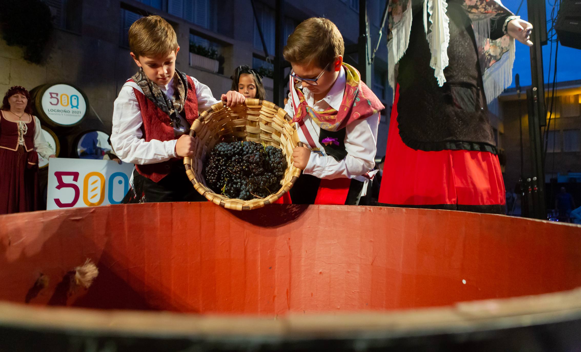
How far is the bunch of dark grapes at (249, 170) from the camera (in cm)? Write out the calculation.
Endpoints: (202, 168), (286, 168)
Real span ≈ 23.8 cm
Span in pixels = 286 − 202 = 84 px
Focal length ≈ 330 px
Depth = focal length × real span ÷ span in pixels = 330 × 23.8 ÷ 84 = 93.5 cm
